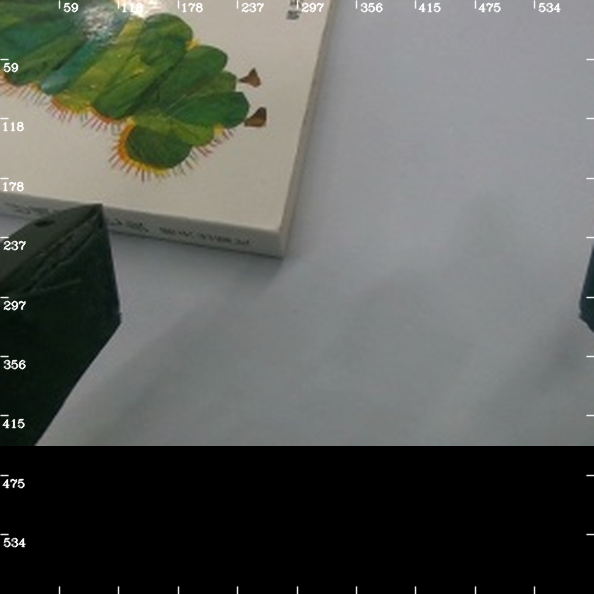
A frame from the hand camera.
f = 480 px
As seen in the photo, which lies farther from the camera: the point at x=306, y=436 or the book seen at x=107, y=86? My answer is the book seen at x=107, y=86.
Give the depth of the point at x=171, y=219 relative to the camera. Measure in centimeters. 11.9 cm or so.
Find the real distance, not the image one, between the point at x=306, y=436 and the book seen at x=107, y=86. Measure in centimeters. Close to 10.7 cm.
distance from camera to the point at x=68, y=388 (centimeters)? That's 7.2 cm.
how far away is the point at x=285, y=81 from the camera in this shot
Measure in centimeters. Somewhere near 13.3 cm.
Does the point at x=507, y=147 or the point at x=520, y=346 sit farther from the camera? Looks like the point at x=507, y=147.
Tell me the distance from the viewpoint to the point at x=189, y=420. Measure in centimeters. Around 11.3 cm.
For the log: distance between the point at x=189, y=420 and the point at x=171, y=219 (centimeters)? Around 4.9 cm, point to point.
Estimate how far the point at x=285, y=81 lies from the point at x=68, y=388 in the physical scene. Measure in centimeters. Straight line: 9.4 cm.
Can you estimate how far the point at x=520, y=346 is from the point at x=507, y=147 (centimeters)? roughly 5.8 cm
